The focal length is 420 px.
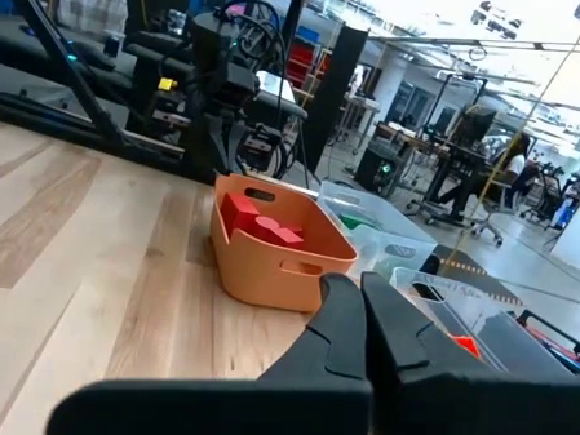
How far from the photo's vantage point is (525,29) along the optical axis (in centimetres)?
450.2

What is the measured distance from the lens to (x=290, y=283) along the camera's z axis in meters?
0.432

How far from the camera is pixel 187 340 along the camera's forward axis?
13.73 inches

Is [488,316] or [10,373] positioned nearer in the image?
[10,373]

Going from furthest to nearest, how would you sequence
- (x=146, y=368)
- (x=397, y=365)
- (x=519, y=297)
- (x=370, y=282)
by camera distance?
(x=519, y=297), (x=146, y=368), (x=370, y=282), (x=397, y=365)

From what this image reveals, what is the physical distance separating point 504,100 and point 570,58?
757 millimetres

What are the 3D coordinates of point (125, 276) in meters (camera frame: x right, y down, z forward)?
(-0.153, 0.056, 0.395)

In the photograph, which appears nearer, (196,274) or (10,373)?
(10,373)

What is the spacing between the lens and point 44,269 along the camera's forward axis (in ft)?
1.182

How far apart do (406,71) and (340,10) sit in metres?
1.029

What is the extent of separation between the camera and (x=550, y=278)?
4.164 m

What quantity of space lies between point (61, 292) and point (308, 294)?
0.231 m

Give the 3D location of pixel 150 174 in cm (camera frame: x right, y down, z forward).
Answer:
(-21.2, -6.5, 64.5)

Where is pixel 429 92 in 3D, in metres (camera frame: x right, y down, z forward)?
(1.658, -1.486, 4.902)

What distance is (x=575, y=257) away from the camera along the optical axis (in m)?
4.373

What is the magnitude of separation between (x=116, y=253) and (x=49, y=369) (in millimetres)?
163

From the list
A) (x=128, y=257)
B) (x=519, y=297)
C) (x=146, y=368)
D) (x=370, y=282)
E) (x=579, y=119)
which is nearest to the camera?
(x=370, y=282)

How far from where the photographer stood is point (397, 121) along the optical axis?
5.003 meters

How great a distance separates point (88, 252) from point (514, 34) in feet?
17.559

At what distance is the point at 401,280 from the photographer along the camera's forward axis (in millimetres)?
635

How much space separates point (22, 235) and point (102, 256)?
70 mm

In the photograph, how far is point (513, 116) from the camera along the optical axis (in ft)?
15.441

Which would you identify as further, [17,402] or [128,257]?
[128,257]
